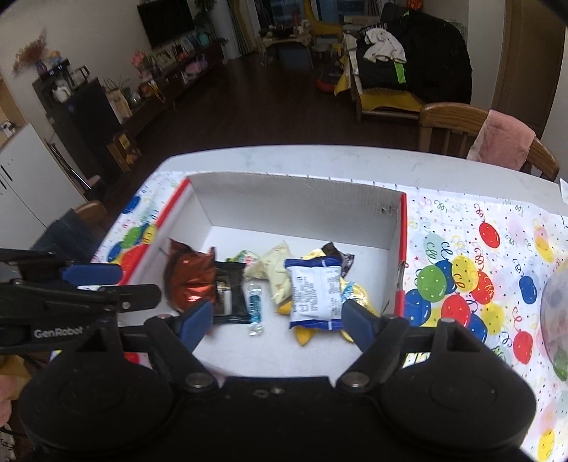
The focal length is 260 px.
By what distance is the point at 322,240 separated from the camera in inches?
14.42

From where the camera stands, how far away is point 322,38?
3264mm

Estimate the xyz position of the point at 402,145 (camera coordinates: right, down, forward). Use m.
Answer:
(0.835, -0.647, 1.560)

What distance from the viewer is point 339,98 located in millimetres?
2087

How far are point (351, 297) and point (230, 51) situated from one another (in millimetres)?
4704

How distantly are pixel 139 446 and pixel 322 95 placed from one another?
2.595 m

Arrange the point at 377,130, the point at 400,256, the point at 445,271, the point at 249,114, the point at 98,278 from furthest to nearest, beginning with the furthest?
the point at 249,114 → the point at 377,130 → the point at 445,271 → the point at 400,256 → the point at 98,278

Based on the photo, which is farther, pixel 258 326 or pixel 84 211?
pixel 84 211

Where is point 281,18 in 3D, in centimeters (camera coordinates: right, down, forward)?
(4.6, -374.4, 326.5)

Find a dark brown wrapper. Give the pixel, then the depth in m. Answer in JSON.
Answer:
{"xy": [336, 254], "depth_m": 0.298}

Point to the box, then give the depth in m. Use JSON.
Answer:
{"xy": [302, 202], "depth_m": 0.323}

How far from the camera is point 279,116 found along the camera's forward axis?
6.746 ft

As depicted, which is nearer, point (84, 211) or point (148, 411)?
point (148, 411)

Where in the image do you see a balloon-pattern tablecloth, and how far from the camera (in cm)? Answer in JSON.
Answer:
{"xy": [461, 284], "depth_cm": 28.7}

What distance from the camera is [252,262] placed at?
0.345m

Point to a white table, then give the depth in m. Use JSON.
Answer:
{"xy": [319, 160], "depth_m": 0.476}

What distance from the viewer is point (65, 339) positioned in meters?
0.090

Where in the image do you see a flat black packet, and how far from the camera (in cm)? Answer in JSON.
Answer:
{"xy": [228, 297], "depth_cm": 30.6}

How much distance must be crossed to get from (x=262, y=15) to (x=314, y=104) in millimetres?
2977

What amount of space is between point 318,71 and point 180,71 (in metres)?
1.722

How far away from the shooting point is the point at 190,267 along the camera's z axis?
273mm

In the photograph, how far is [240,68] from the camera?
3.221 meters

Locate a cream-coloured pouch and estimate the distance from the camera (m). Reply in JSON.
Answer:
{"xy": [273, 270], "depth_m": 0.297}
